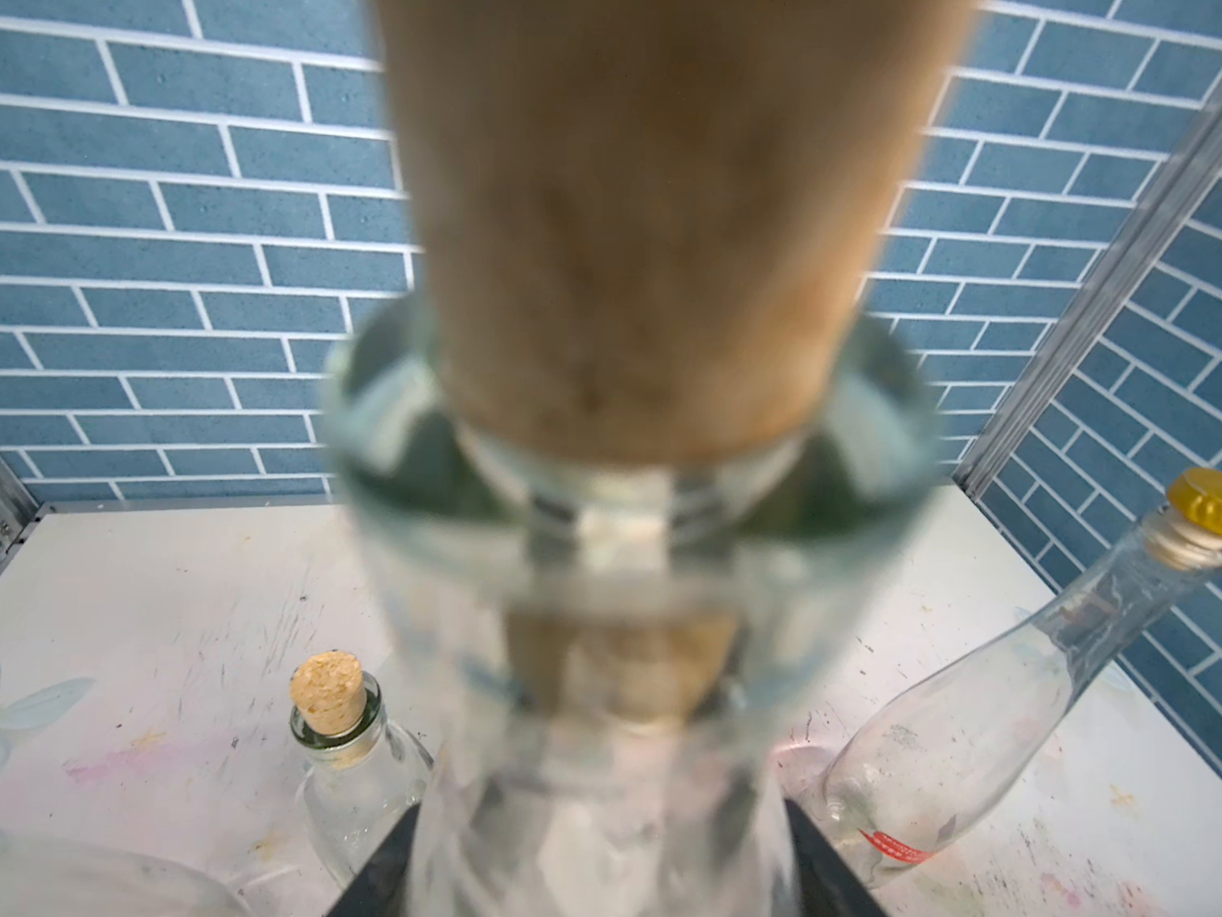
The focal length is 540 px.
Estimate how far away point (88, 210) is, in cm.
41.9
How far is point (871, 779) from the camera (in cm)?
33.4
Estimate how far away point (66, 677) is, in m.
0.444
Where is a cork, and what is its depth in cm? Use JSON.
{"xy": [326, 690], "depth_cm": 18.5}
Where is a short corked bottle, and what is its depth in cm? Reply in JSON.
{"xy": [370, 763], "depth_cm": 20.9}
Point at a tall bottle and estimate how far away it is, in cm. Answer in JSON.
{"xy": [927, 766], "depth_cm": 30.1}
